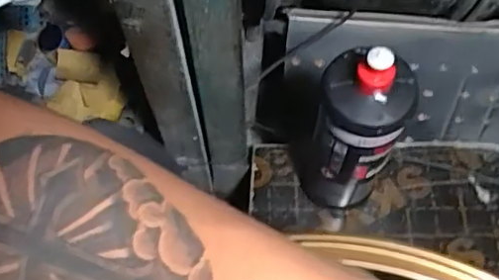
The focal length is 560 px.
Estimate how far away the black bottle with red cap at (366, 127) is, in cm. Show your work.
Edges: (382, 46), (336, 209)
True size: about 15.8 cm
Size in pixels = sqrt((382 - 336)^2 + (209 - 46)^2) = 169 px
Distance = focal length * true size / size in pixels = 560 * 15.8 / 169 = 52.4 cm
